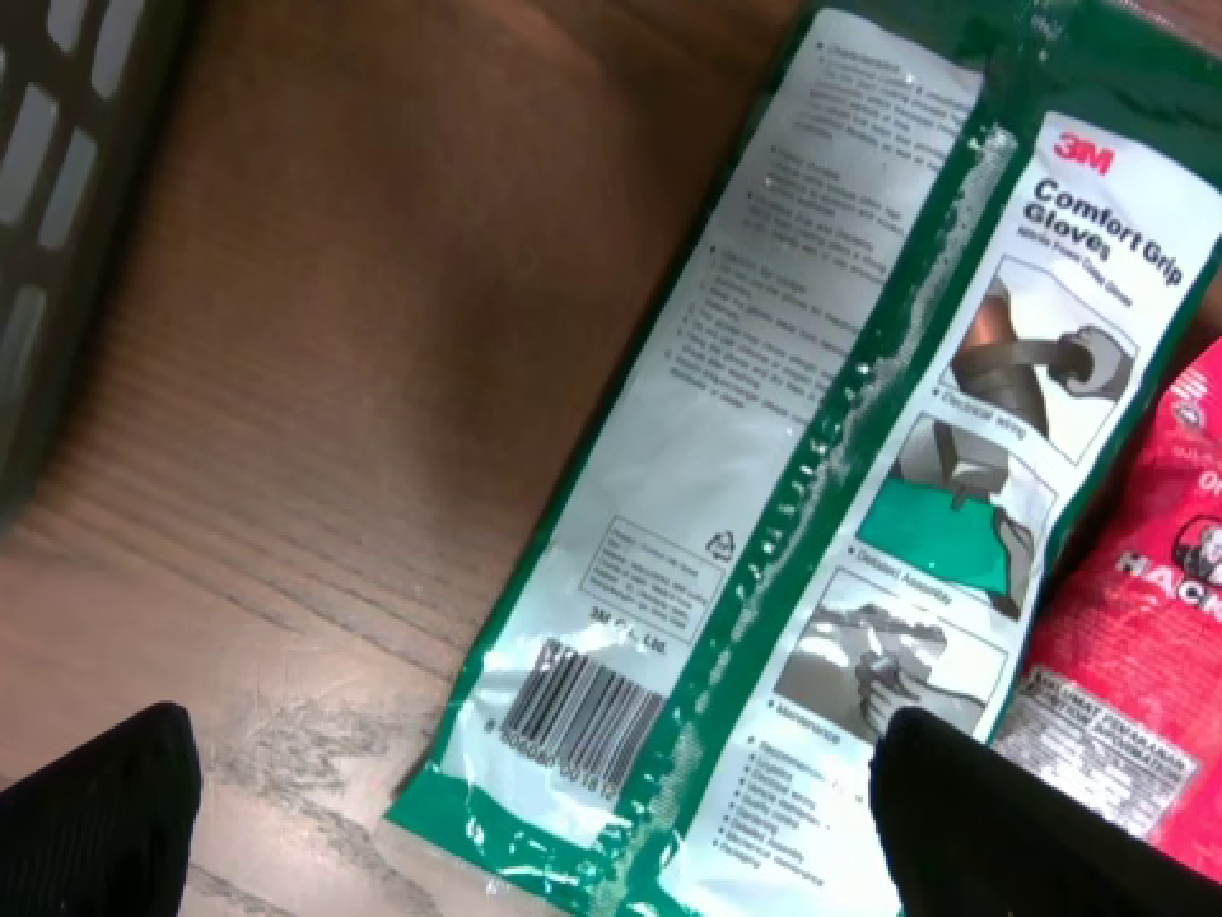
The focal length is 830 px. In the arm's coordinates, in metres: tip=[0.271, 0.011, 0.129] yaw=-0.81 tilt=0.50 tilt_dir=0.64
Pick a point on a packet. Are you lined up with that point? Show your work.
Packet: at (996, 177)
Spot straight below the gripper: (494, 604)
Gap right in the image ≈ 0.134 m
Gap up in the image ≈ 0.117 m
Image right, in the arm's axes = (cos(yaw), sin(yaw)) = (cos(-0.81), sin(-0.81)) = (0.689, -0.724)
Image up, in the arm's axes = (-sin(yaw), cos(yaw)) = (0.724, 0.689)
Move = gap right * image right + gap up * image up = 0.134 * (0.689, -0.724) + 0.117 * (0.724, 0.689) = (0.177, -0.016) m
Goal = tip + move = (0.271, 0.011) + (0.177, -0.016) = (0.448, -0.005) m
Distance to move = sqrt(0.177^2 + (-0.016)^2) = 0.178 m
Lined up (within 0.02 m)? 0.178 >= 0.02, so no
